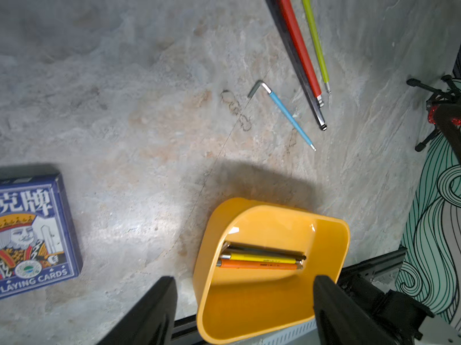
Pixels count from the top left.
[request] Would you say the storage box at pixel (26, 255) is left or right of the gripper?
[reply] Left
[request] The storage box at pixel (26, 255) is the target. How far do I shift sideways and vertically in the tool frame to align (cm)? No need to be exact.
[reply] 18 centimetres to the left, 4 centimetres down
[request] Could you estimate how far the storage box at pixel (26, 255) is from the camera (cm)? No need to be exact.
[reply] 16 centimetres
